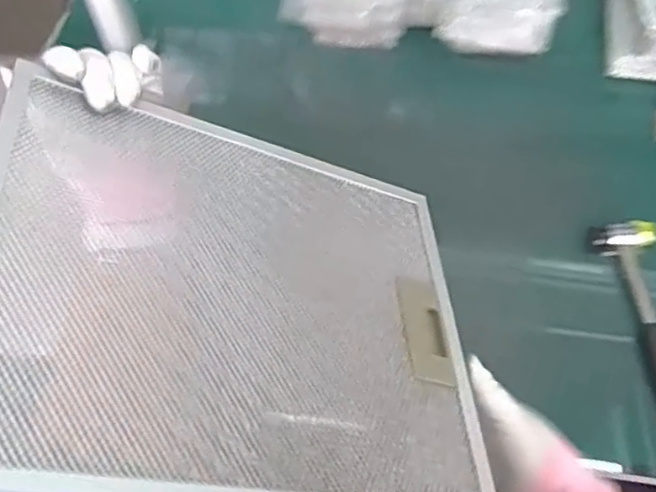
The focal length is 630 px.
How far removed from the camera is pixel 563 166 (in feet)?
3.548

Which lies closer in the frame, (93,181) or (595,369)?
(93,181)

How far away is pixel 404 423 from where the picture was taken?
41.3 cm

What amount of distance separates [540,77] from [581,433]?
25.18 inches

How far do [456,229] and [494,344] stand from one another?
0.236 m

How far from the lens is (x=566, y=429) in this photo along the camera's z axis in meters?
1.167

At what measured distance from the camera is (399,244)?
507mm

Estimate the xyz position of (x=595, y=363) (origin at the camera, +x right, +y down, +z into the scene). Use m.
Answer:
(0.483, 0.215, 1.155)

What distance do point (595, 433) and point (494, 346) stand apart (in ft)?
0.766

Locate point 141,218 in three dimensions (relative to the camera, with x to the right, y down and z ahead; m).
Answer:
(-0.125, -0.018, 0.419)

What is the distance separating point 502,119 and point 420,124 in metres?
0.138

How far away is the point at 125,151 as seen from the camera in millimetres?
426

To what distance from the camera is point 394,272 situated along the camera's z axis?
0.489 metres

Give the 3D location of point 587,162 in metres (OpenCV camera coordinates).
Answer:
(0.423, -0.135, 1.058)

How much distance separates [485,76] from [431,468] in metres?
0.804

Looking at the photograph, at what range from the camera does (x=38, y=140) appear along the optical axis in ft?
1.268

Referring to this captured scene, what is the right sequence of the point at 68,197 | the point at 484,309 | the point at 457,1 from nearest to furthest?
the point at 68,197
the point at 457,1
the point at 484,309

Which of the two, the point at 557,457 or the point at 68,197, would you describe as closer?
the point at 68,197

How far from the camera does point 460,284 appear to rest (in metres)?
1.239

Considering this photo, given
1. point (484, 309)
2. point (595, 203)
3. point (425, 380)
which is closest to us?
point (425, 380)

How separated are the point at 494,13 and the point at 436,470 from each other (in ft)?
1.682

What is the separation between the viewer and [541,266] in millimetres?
1164

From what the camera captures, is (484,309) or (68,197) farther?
(484,309)
